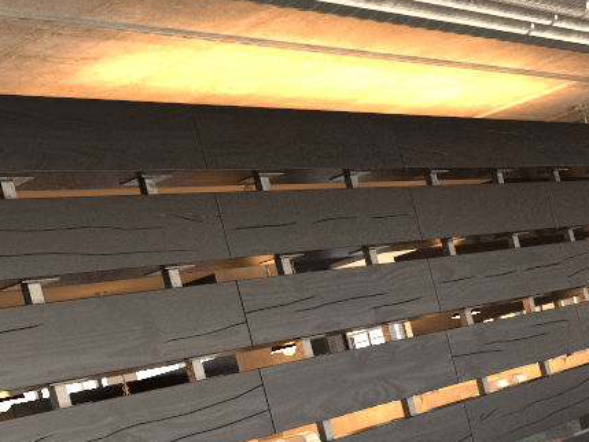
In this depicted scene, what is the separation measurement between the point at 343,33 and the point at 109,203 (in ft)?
5.22

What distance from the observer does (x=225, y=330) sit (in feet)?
17.0

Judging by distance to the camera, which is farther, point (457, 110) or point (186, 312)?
point (457, 110)

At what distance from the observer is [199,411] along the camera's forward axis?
5.00 m

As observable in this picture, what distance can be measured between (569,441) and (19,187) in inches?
125

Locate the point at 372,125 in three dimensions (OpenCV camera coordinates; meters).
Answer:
(0.39, -0.49, 6.13)

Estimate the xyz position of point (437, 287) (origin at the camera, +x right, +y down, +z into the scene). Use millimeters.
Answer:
(703, 335, 6123)

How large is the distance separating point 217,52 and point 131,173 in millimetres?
1069

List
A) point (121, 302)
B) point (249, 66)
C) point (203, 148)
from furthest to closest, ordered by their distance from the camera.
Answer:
1. point (249, 66)
2. point (203, 148)
3. point (121, 302)

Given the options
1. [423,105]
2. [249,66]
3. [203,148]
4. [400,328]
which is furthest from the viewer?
[400,328]

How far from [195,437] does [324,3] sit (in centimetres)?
178

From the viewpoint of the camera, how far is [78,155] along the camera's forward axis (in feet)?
16.4

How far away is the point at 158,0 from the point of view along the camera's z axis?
5.19m

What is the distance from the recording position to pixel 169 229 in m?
5.16

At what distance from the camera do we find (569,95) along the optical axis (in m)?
8.30

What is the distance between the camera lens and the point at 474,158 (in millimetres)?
6615

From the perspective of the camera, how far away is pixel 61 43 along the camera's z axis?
219 inches

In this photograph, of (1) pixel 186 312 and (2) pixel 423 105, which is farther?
(2) pixel 423 105

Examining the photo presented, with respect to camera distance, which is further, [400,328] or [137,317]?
[400,328]

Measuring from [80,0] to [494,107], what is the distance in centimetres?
383

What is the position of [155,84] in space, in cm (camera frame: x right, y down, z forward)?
(-62, -66, 638)

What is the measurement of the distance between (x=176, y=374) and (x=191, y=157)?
6.49 metres

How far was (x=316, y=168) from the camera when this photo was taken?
5.79 metres
